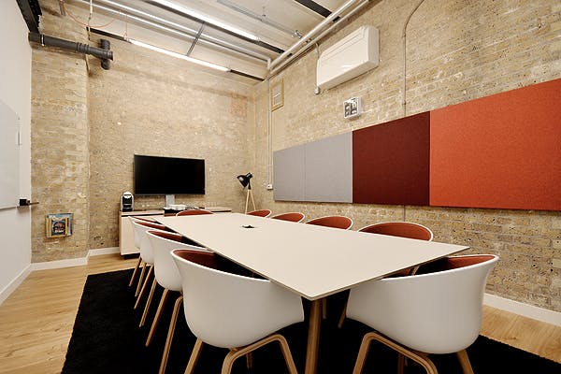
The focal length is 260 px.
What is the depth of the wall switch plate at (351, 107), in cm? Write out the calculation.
Edges: (352, 97), (352, 117)
Physical size ≈ 30.5 cm
Size in the image = 117 - 97 = 20 px
Depth = focal length × physical size / size in the image = 260 × 30.5 / 20 = 396.5 cm
